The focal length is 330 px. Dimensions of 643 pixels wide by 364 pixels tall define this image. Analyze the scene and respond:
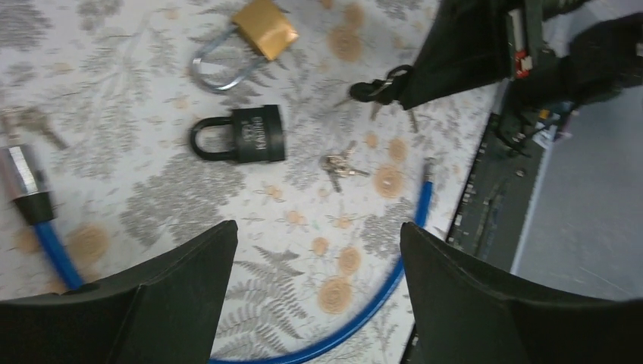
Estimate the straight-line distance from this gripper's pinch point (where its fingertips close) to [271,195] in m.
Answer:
0.196

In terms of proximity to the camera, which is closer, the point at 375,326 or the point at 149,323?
the point at 149,323

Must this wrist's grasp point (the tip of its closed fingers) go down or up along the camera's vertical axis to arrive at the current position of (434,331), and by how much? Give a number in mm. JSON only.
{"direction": "down", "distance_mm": 28}

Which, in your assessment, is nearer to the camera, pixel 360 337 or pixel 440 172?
pixel 360 337

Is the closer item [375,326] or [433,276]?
[433,276]

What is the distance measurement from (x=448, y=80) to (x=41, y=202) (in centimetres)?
33.2

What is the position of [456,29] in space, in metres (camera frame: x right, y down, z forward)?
(0.099, -0.116, 0.241)

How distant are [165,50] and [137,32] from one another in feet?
0.090

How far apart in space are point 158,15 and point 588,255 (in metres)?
0.702

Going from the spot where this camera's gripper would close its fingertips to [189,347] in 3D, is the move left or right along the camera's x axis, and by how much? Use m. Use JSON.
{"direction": "left", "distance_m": 0.038}

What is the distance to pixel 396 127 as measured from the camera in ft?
1.334

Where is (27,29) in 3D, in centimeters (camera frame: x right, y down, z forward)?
(-24.5, -12.9, 26.8)

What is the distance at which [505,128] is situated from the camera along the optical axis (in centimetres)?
47.0

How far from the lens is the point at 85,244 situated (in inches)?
10.69

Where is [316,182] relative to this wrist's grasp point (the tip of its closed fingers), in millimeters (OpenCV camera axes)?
(-5, -22, 210)

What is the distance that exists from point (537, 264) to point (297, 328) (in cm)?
38.0

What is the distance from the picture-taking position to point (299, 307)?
0.340 meters

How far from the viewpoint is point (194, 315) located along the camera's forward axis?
0.100 metres

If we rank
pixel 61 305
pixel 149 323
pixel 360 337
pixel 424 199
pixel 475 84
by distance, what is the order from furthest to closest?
pixel 424 199 > pixel 360 337 > pixel 475 84 > pixel 149 323 > pixel 61 305

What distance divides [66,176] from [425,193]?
1.216 ft

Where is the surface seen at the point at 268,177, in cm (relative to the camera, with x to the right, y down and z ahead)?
(-5.7, -0.9, 33.8)

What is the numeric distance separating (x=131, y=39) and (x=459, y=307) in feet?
1.127

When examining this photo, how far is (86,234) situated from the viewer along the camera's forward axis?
272mm

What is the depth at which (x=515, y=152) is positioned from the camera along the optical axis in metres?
0.479

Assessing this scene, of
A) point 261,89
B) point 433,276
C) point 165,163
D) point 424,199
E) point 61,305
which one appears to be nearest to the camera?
point 61,305

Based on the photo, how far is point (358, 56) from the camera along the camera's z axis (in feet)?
1.291

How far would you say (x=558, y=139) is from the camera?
1.744ft
